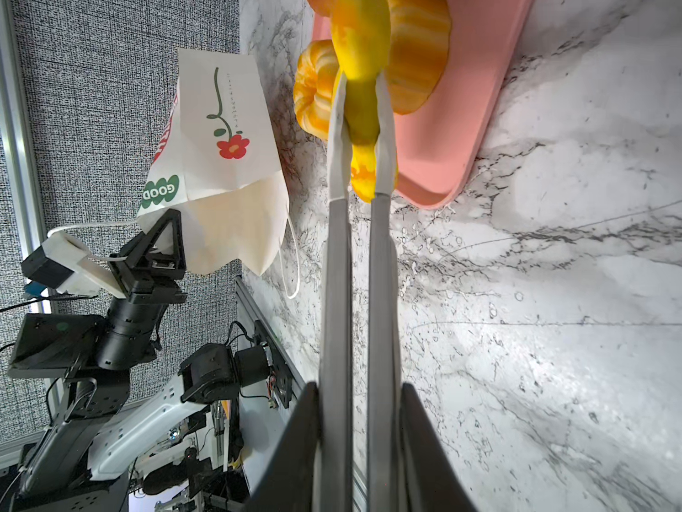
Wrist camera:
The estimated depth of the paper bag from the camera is 14 inches.
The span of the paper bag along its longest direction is 12 inches.
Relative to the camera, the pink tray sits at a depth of 9 inches.
